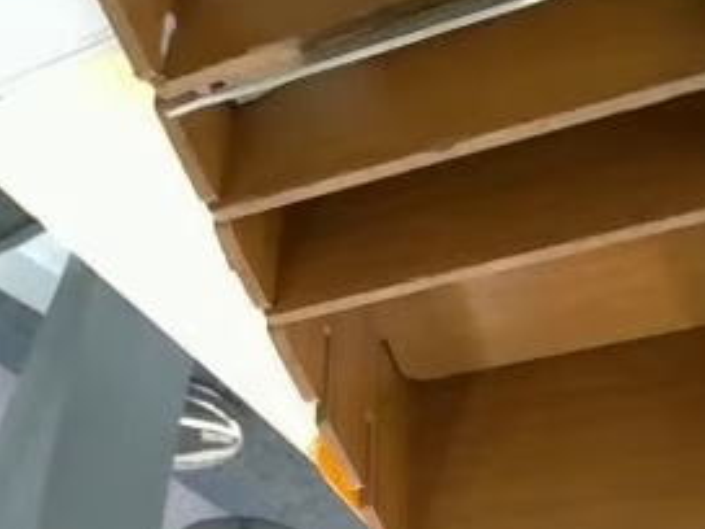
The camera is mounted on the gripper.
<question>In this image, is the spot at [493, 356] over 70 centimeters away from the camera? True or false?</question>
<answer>False</answer>
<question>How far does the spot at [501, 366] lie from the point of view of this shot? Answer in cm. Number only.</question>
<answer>28.7</answer>
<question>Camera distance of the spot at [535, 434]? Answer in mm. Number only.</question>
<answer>272</answer>
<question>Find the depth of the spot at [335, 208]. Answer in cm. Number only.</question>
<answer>24.1</answer>
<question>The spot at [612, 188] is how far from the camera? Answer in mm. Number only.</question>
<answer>214</answer>
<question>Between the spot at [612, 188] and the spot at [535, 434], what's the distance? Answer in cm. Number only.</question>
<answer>8.1</answer>
